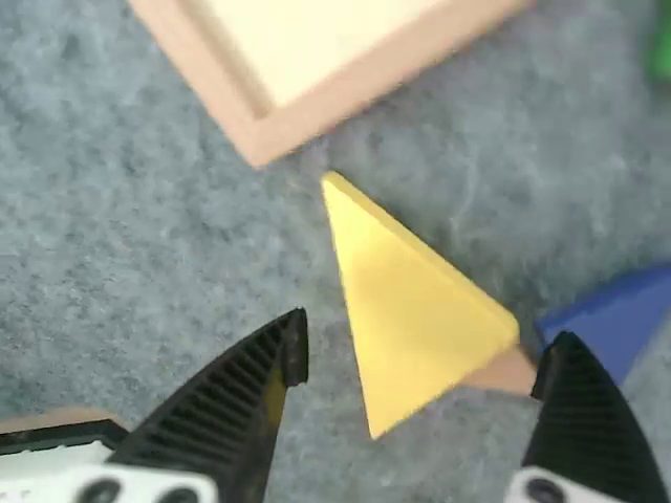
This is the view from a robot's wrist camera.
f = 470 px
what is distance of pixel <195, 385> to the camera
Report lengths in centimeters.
The camera is 10 centimeters from pixel <195, 385>.
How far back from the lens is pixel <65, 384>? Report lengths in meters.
It's roughly 0.18 meters from the lens.
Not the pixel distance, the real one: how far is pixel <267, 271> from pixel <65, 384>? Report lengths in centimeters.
It's about 9 centimeters.
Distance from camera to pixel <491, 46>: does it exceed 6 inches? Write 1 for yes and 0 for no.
0
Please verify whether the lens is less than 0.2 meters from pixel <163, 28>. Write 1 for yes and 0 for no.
1
